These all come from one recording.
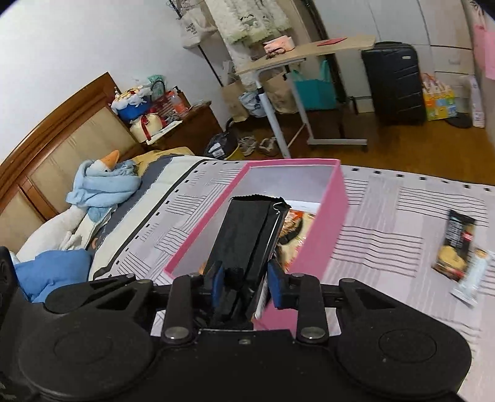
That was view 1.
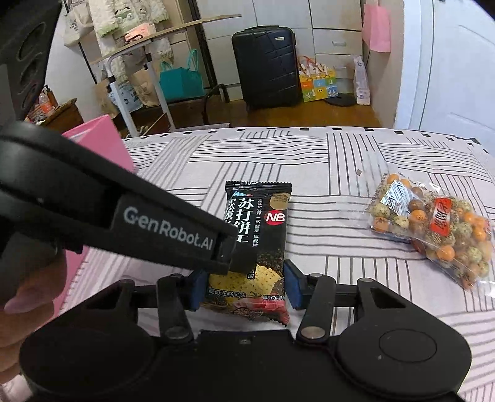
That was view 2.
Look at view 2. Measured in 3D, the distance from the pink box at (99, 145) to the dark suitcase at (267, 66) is 124.0 centimetres.
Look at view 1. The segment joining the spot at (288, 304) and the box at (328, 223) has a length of 26.7 centimetres.
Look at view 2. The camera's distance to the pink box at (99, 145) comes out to 26.2 centimetres.
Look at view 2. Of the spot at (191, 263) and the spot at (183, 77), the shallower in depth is the spot at (191, 263).
